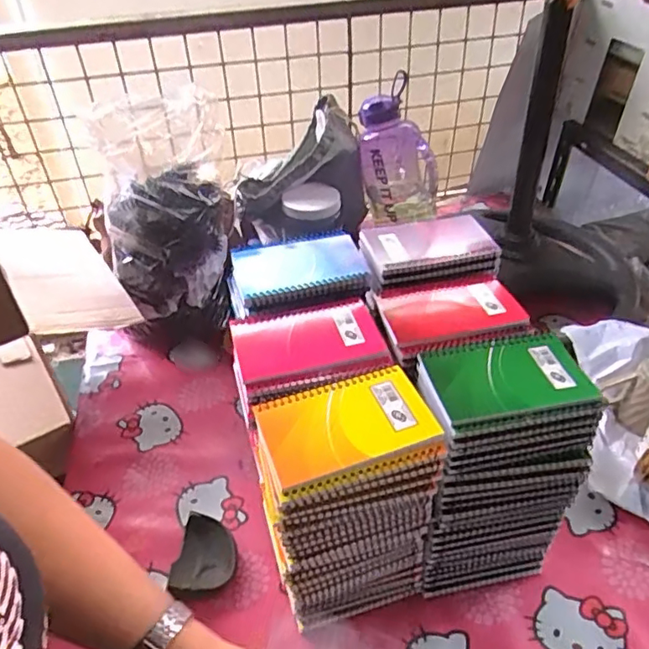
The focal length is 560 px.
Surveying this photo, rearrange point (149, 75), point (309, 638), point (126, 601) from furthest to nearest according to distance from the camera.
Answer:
1. point (149, 75)
2. point (309, 638)
3. point (126, 601)

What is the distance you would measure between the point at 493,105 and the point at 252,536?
910 mm

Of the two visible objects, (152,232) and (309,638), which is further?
(152,232)

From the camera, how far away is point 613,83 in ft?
3.305

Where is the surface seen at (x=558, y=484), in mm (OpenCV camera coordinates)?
(208, 141, 492)

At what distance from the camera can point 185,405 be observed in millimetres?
772

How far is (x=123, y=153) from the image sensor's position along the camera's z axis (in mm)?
708

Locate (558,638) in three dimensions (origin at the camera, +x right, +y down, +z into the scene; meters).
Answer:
(0.229, 0.306, 0.542)

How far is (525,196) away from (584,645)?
26.29 inches

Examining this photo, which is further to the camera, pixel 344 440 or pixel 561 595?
pixel 561 595

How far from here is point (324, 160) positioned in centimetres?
89.3

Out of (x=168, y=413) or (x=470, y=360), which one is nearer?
(x=470, y=360)

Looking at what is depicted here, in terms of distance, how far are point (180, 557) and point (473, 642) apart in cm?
31.1

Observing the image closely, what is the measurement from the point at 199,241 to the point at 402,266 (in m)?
0.338

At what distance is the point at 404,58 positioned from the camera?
1011 mm

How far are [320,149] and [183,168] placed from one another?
0.844 ft

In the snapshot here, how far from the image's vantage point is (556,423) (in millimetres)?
446

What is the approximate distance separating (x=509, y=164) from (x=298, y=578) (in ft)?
3.088

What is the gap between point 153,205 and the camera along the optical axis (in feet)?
2.427

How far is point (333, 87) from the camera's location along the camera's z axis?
982mm

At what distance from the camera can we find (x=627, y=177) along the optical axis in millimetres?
944

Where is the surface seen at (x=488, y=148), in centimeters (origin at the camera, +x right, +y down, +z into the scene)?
(33.7, -36.1, 114.1)

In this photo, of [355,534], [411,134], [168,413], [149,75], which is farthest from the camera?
[411,134]
